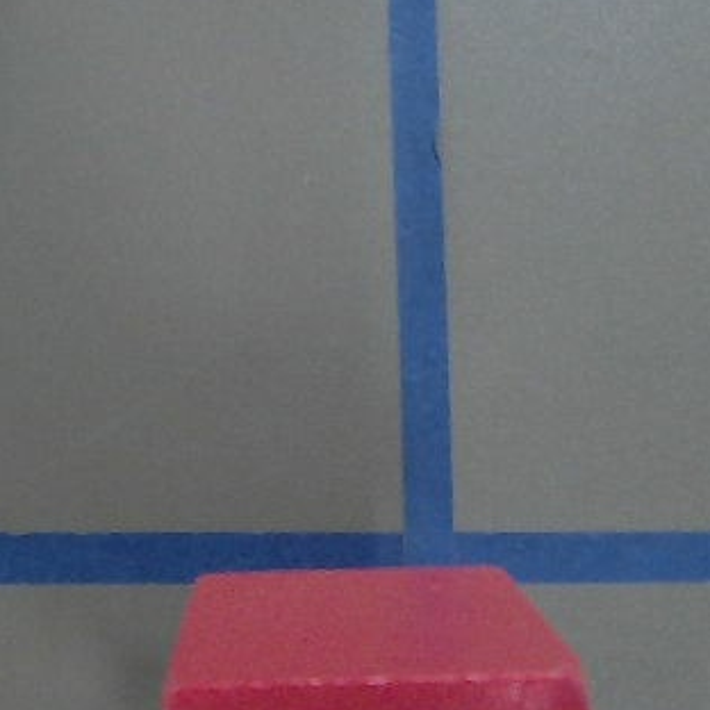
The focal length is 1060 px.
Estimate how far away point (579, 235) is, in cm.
21.9
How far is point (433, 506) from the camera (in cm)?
21.3
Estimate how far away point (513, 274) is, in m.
0.218
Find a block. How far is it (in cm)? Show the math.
Position in the image: (383, 695)
Endpoints: (167, 696), (588, 696)
Apparent size = 588 − 167 = 421 px
Real size ≈ 5.1 cm
Distance = focal length × real size ÷ apparent size = 1060 × 5.1 ÷ 421 = 12.8 cm
